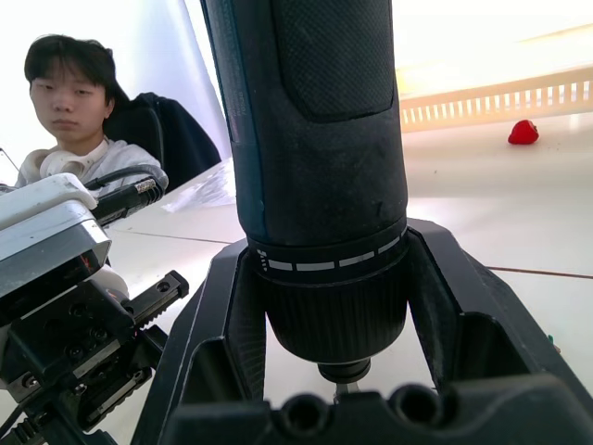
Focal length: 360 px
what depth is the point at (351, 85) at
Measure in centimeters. The point at (351, 85) sits about 6 cm away.
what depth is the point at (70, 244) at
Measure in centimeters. Looks like 10 cm.
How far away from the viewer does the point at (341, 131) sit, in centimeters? The camera is 7 cm from the point at (341, 131).
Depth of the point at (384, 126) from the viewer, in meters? Approximately 0.07 m.
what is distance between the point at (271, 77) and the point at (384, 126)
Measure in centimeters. Close to 2 cm.
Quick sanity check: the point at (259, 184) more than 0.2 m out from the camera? No.
